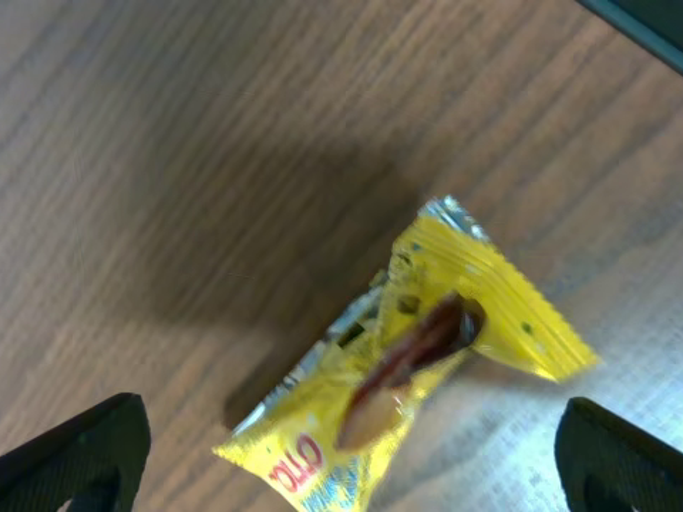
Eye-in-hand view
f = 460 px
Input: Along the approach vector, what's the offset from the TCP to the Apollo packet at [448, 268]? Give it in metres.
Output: Roughly 0.03 metres
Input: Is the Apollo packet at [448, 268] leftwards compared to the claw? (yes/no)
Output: No
